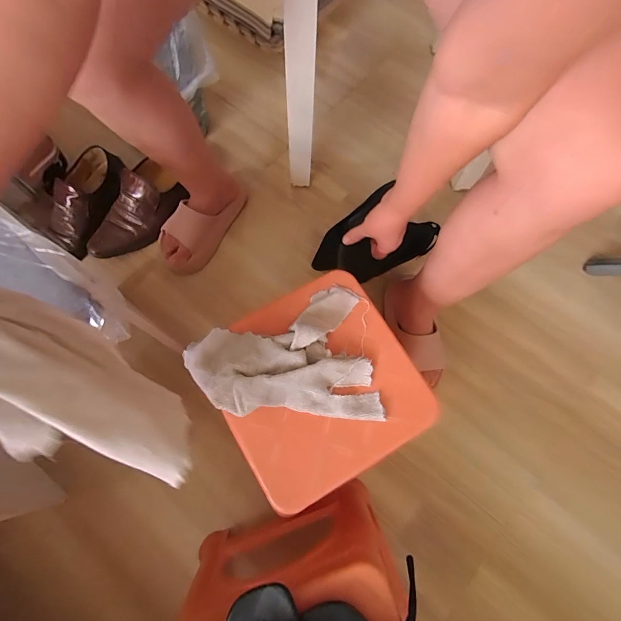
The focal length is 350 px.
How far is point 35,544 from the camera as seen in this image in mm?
560

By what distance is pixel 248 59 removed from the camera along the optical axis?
2.934 ft

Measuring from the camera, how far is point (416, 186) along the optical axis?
0.390 meters

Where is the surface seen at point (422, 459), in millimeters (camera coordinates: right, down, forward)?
(208, 278, 639)

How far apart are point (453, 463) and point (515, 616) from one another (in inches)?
10.37

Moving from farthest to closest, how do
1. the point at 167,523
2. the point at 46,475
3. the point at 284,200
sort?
1. the point at 284,200
2. the point at 167,523
3. the point at 46,475

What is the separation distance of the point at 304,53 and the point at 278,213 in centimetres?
30.4

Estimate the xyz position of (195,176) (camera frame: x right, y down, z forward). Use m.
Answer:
(-0.209, -0.241, 0.647)

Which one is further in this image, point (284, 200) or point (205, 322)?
point (284, 200)

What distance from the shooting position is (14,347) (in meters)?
0.210

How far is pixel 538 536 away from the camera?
0.592 metres

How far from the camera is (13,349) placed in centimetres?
20.9

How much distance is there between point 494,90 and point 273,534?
22.09 inches

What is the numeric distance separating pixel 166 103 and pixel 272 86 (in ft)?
1.887

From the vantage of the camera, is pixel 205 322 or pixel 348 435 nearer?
pixel 348 435

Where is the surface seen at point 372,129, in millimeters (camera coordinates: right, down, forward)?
(163, -478, 956)

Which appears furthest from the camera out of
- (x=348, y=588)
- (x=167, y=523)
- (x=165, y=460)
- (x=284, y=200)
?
(x=284, y=200)

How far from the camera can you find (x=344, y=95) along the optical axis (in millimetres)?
929

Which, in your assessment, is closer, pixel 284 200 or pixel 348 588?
pixel 348 588

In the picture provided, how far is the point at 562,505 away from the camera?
1.944ft

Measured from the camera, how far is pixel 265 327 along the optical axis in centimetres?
41.5

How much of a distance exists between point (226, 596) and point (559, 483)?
1.922 feet

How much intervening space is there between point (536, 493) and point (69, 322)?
755 mm
